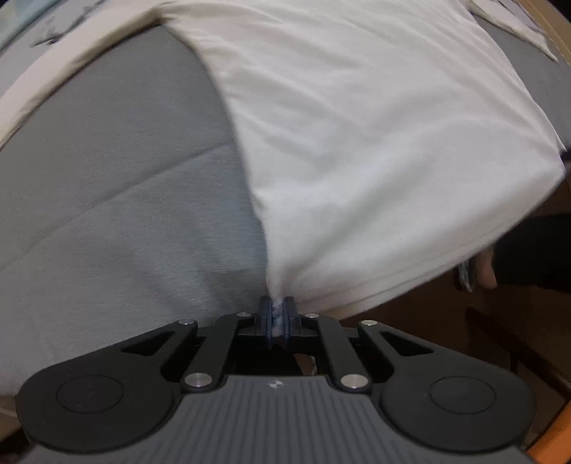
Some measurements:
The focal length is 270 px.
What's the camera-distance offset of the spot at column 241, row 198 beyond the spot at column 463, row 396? About 11.6 cm.
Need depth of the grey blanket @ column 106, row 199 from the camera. About 15.7 cm.
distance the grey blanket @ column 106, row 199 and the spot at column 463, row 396 About 21.1 cm.
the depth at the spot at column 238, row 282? About 15.3 cm.
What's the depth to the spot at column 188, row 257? About 15.4 cm.
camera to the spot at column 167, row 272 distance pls About 15.2 cm.
